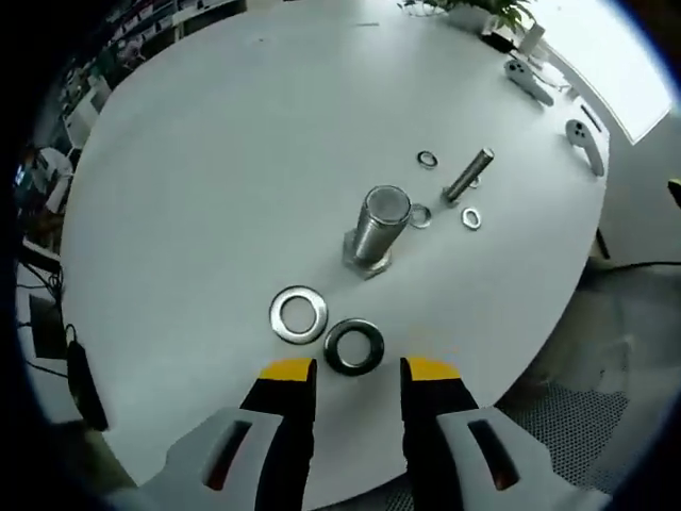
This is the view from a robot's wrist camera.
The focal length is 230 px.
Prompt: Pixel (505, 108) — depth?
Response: 0.227 m

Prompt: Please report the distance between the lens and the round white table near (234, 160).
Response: 0.159 m

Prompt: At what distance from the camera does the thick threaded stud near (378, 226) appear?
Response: 0.084 m

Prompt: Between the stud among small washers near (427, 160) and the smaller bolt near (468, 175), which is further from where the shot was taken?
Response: The stud among small washers

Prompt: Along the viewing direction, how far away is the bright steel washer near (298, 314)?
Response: 0.134 m

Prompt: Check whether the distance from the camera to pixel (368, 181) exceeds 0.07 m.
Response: Yes

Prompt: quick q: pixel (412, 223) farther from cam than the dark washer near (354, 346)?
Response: Yes

